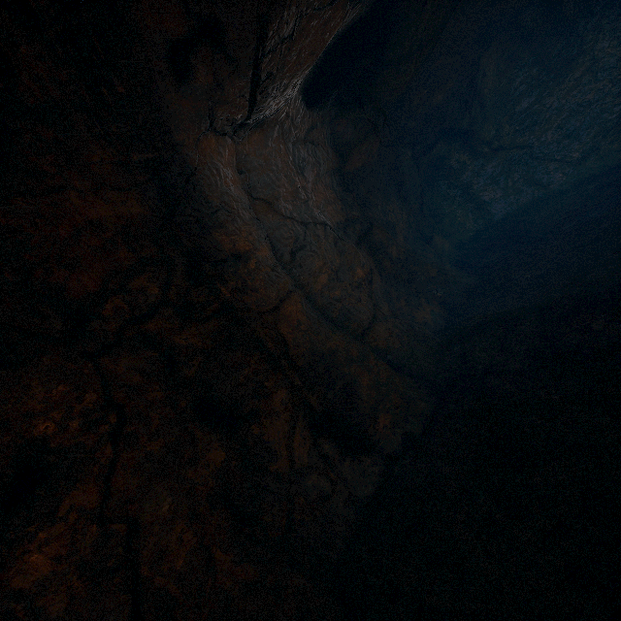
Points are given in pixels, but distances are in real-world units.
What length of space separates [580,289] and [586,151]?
7.15 metres

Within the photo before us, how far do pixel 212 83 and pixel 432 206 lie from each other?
30.6 feet

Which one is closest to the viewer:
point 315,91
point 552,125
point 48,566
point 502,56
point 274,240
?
point 48,566

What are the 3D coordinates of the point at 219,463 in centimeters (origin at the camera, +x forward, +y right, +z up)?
(296, -87, -146)

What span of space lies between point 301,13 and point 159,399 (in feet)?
13.3

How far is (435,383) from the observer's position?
14.9 feet

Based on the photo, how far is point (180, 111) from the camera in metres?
3.39

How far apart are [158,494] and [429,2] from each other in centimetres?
807

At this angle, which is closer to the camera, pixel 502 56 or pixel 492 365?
pixel 492 365

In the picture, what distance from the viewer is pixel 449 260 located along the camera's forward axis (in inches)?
384

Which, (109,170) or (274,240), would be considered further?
(274,240)

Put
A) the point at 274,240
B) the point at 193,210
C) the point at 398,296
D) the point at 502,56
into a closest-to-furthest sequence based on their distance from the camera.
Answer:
the point at 193,210
the point at 274,240
the point at 398,296
the point at 502,56

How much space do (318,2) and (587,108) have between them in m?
9.17

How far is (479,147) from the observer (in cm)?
961

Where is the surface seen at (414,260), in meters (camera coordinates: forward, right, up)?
(7.13, 2.40, 1.15)

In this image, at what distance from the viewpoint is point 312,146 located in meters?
5.87

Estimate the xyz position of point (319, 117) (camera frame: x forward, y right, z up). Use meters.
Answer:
(5.91, 0.18, 3.66)

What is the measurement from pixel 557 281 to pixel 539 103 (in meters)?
6.97

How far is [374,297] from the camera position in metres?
5.83

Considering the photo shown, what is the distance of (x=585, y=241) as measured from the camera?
5.53 meters

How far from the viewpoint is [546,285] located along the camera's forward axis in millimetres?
5070

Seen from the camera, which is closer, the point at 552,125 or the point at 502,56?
the point at 502,56

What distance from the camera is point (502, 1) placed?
21.9 feet
